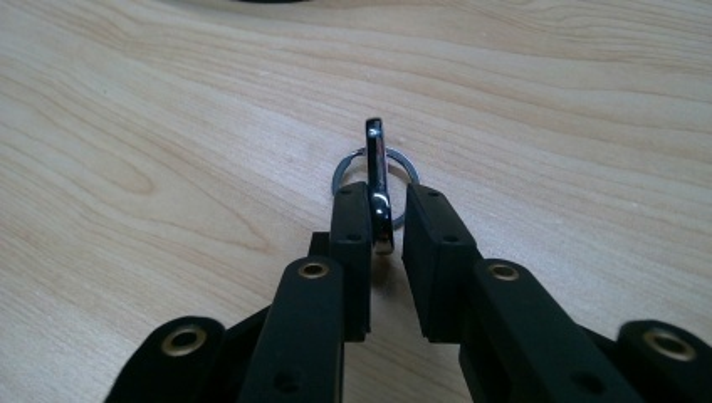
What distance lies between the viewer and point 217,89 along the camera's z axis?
0.147m

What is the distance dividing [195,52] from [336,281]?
0.135m

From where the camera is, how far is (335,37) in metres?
0.158

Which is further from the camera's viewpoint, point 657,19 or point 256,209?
point 657,19

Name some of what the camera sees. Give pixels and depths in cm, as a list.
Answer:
- clip (376, 180): 9.7 cm

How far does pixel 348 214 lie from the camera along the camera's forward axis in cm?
8.4

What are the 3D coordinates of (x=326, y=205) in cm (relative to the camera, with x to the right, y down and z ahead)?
(-1.0, 0.2, 12.5)

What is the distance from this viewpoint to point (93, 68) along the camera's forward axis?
0.153 meters

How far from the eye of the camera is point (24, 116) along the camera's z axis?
14.2 centimetres

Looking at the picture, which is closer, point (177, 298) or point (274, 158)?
point (177, 298)

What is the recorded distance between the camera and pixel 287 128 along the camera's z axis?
0.455 ft

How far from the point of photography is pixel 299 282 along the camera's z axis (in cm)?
6.7

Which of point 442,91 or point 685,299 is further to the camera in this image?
point 442,91

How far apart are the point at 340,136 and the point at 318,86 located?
0.085ft

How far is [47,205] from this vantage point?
126mm

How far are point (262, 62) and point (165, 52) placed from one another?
0.142ft

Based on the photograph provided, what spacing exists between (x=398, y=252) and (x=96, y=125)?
12.7 centimetres

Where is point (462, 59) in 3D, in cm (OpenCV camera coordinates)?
(4.5, -5.9, 15.2)
